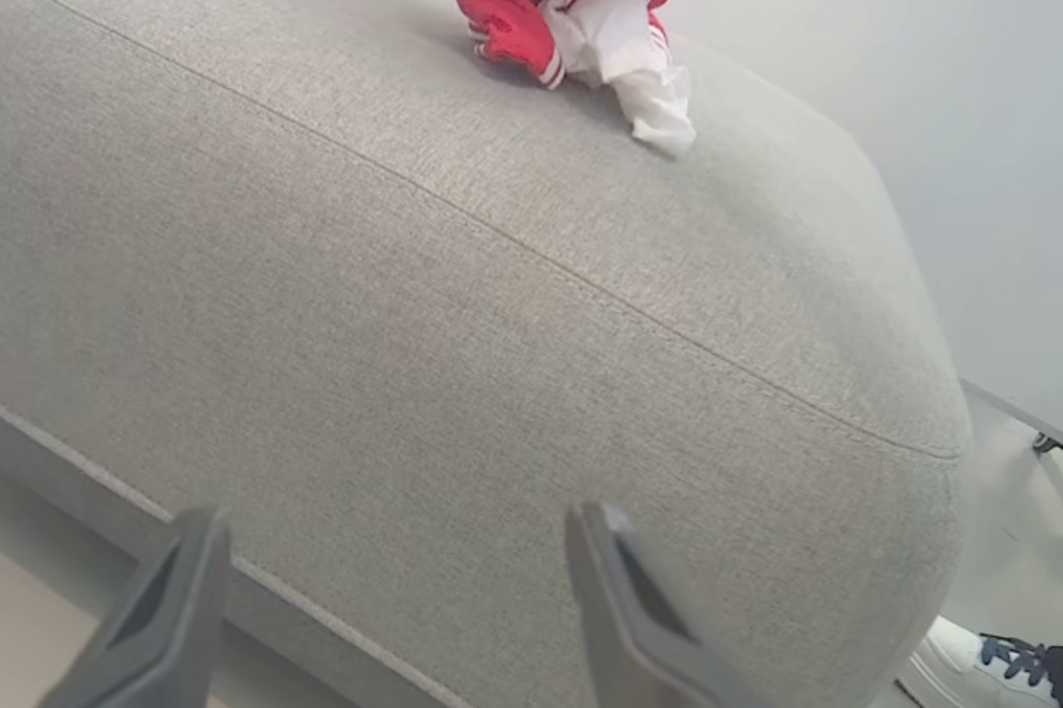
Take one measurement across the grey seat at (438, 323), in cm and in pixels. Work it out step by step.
Real size ≈ 32.8 cm
Endpoints: (356, 705), (494, 70)
Size in the image = √((494 − 356)² + (705 − 70)²) = 650 px
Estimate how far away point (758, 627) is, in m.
0.332
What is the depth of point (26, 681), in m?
0.451
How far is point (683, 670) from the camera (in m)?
0.072
